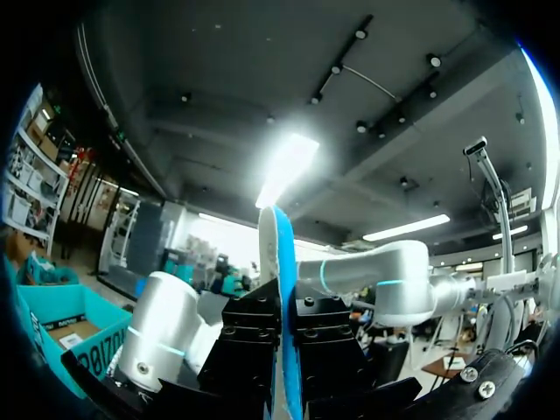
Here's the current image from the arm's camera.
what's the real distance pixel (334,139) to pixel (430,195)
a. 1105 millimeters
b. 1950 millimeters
b
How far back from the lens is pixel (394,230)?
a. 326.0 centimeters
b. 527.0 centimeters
a
